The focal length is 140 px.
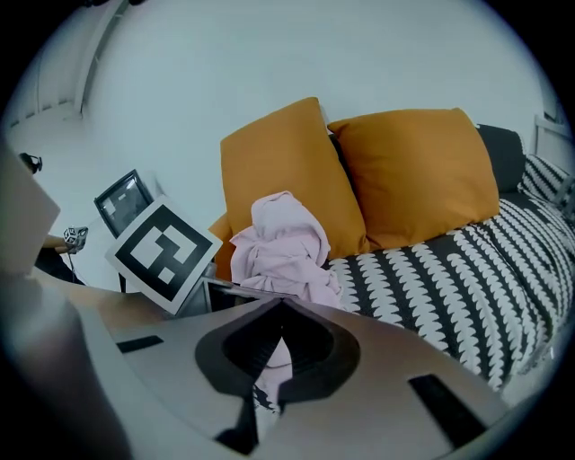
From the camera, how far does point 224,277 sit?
334mm

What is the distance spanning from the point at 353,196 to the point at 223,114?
1.909ft

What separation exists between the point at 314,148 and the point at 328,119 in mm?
230

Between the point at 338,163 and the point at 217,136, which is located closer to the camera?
the point at 338,163

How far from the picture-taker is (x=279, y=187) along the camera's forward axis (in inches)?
11.28

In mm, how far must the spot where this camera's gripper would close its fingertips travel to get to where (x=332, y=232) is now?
197

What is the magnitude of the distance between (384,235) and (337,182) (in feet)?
0.51

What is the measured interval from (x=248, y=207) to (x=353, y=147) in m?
0.29

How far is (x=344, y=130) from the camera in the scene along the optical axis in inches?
11.10

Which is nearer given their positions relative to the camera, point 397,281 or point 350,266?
point 397,281

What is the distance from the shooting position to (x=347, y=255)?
0.952ft

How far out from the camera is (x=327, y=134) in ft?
0.91

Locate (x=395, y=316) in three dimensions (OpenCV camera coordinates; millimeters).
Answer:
(171, 138, 159)

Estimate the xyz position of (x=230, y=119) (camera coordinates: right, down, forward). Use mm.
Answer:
(-230, -440, 433)

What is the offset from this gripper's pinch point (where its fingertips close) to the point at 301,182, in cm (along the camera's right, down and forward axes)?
(3.6, -15.2, 17.0)

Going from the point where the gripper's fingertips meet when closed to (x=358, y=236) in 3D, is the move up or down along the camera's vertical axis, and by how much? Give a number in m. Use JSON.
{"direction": "up", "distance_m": 0.038}

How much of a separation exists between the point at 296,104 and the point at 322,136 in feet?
0.58

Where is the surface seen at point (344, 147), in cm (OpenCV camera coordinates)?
(14.3, -20.7, 29.8)

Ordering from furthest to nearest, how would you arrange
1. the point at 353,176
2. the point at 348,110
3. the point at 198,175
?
the point at 198,175, the point at 348,110, the point at 353,176

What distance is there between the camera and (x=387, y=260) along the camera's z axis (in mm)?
246

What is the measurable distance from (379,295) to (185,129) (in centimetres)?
92.1

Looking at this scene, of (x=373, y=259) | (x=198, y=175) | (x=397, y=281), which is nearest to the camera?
(x=397, y=281)

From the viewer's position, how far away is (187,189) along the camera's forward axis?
67.9 cm

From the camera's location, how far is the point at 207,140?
49.6cm

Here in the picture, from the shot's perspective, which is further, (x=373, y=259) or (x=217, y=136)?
(x=217, y=136)

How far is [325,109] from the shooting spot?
14.08 inches

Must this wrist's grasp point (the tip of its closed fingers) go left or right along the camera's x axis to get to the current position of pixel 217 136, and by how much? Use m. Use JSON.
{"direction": "left", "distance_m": 0.294}
